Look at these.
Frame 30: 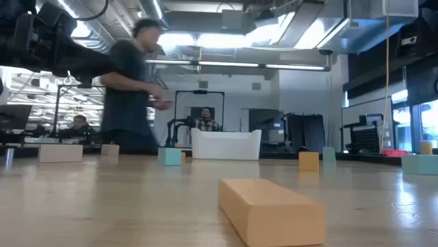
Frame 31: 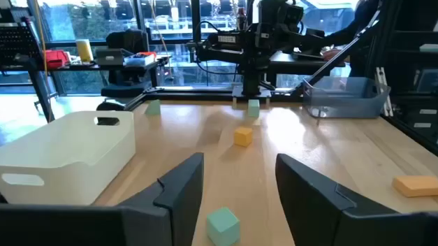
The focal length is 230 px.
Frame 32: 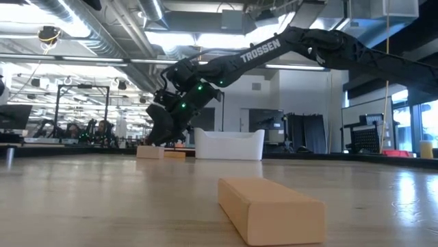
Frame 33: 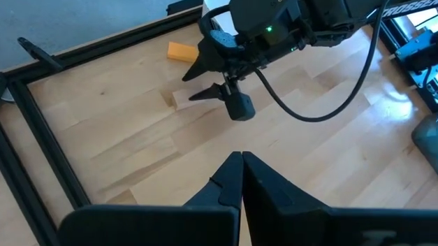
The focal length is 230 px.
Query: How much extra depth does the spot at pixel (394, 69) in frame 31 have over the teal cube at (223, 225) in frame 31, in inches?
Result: Around 17.0 inches.
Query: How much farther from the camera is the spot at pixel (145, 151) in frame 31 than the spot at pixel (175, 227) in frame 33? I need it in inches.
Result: 17.3 inches.
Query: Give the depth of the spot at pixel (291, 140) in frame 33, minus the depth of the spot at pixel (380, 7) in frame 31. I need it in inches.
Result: -4.5 inches.
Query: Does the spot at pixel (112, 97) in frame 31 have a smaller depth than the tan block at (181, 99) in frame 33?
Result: No.
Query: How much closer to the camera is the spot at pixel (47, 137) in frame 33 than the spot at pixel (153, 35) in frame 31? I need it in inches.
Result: 99.6 inches.
